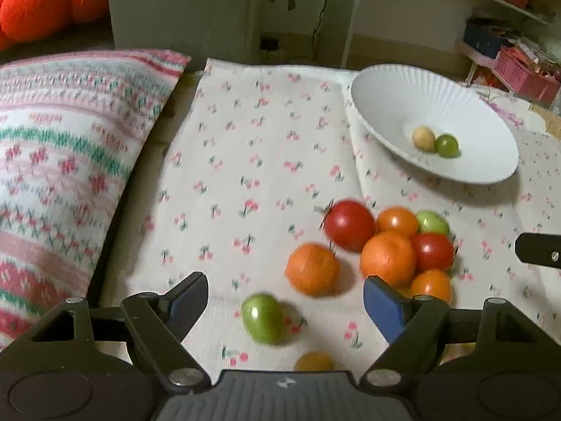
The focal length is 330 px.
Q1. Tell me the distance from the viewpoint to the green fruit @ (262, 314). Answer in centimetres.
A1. roughly 19.7 cm

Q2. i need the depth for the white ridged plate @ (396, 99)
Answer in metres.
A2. roughly 0.385 m

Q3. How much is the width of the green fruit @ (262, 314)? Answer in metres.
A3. roughly 0.025 m

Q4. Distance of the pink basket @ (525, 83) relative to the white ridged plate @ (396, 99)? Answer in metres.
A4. roughly 0.983 m

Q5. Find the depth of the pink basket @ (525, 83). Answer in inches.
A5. roughly 36.9 in

